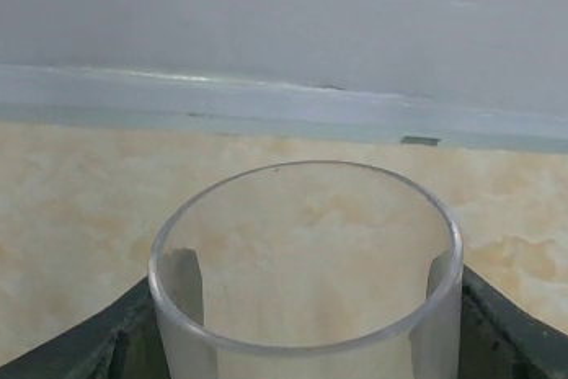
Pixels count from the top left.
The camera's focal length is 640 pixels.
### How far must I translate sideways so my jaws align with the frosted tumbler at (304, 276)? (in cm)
Left by 0.4 cm

